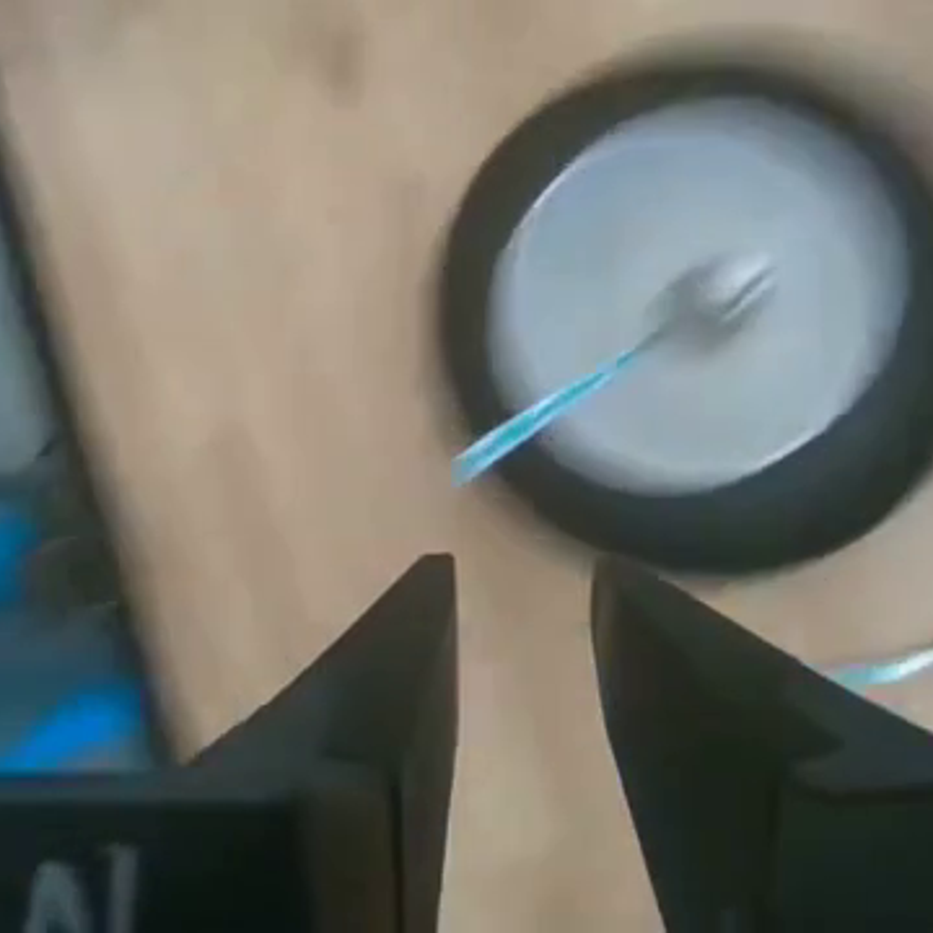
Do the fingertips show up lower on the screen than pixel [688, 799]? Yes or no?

No.

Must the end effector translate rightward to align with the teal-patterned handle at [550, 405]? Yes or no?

Yes.

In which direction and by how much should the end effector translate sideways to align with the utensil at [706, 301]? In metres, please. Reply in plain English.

About 0.112 m to the right.

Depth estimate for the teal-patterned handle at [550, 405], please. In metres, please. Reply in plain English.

Its depth is about 0.414 m.

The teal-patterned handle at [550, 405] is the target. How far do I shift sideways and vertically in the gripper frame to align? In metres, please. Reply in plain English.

Move the gripper 0.038 m to the right and 0.062 m down.

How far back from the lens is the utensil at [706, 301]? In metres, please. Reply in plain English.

I'd say 0.406 m.

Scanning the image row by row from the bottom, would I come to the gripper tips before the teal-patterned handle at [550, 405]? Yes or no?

Yes.

